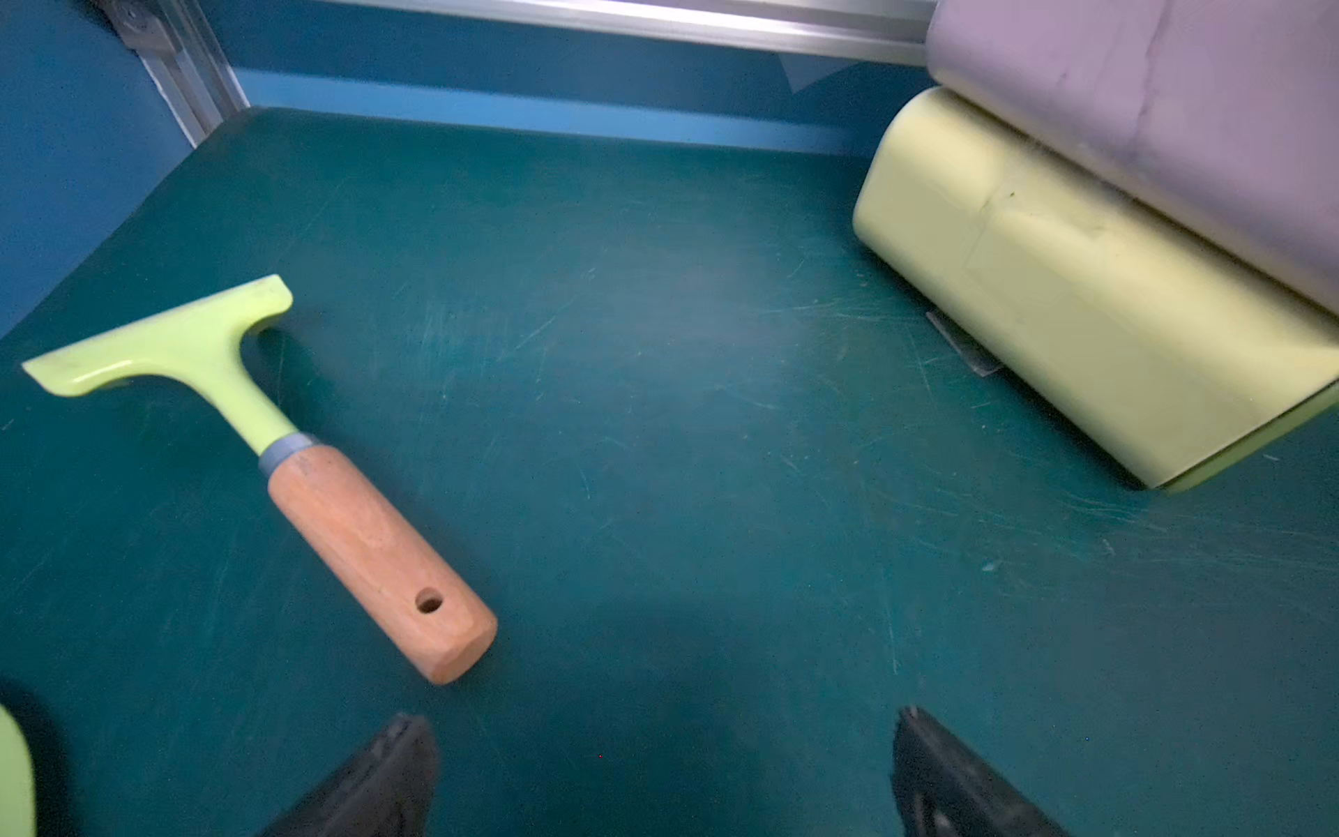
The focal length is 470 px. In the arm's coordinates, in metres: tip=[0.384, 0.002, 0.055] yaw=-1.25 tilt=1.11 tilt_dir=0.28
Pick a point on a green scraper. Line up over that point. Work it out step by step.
Green scraper: pixel (210, 347)
Spot straight below the gripper: (648, 736)
Gap right in the image ~ -0.161 m
Gap up in the image ~ 0.108 m
Image right, in the arm's axes = (cos(yaw), sin(yaw)) = (cos(-1.25), sin(-1.25)) = (0.315, -0.949)
Image up, in the arm's axes = (-sin(yaw), cos(yaw)) = (0.949, 0.315)
Move = gap right * image right + gap up * image up = -0.161 * (0.315, -0.949) + 0.108 * (0.949, 0.315) = (0.052, 0.187) m
New position = tip + move = (0.384, 0.002) + (0.052, 0.187) = (0.436, 0.189) m
Length of the move = sqrt(0.052**2 + 0.187**2) = 0.194 m
Lined up already (within 0.02 m)? 0.194 >= 0.02, so no
